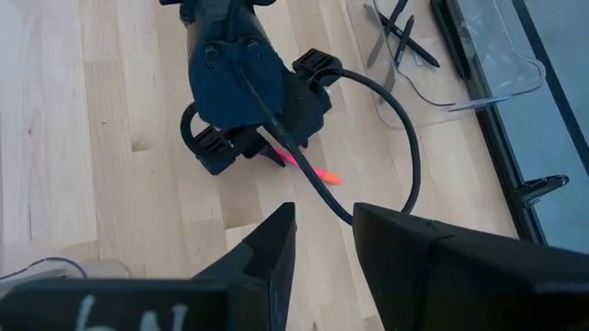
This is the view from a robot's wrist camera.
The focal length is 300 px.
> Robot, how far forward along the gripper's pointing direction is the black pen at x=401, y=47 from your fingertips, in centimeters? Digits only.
38.4
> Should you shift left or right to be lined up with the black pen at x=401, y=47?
right
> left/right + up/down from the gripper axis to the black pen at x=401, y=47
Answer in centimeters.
15.2 right, then 6.5 up
